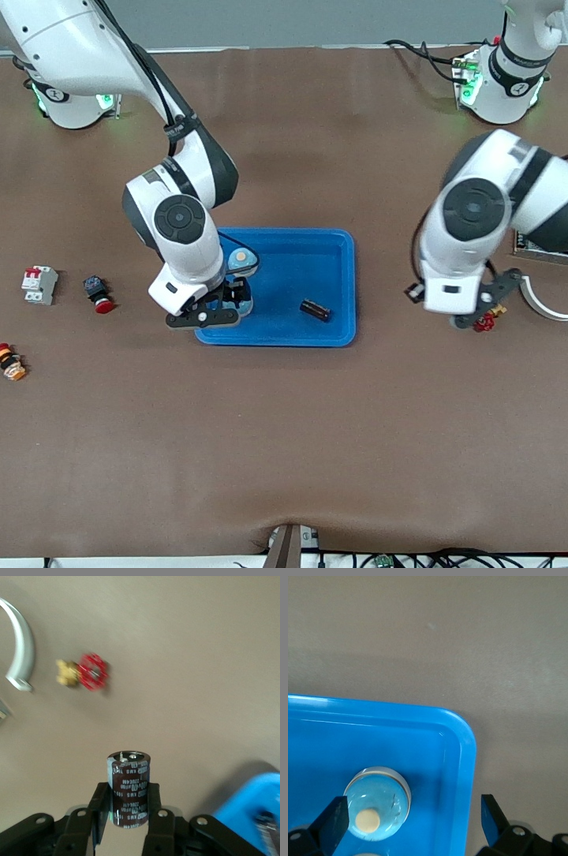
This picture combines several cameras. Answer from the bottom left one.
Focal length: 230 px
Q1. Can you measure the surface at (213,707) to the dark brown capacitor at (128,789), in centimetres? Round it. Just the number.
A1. 22

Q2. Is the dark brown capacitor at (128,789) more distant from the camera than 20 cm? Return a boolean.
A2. False

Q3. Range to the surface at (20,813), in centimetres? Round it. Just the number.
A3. 42

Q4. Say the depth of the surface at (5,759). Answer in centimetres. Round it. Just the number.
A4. 41

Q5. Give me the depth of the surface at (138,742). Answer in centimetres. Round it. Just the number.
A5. 35

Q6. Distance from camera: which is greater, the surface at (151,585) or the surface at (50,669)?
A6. surface at (50,669)

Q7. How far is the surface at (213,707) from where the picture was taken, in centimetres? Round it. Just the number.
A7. 32

